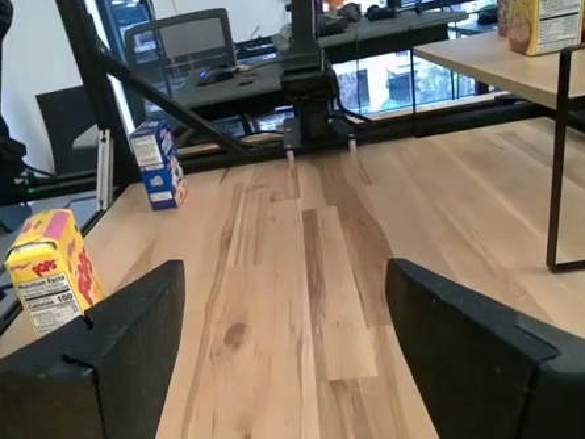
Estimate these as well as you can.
| the blue cereal box near (153, 142) width | 6.0cm. |
| lens-to-blue cereal box near (153, 142) distance | 60.4cm. |
| the blue cereal box near (153, 142) len | 13.2cm. |
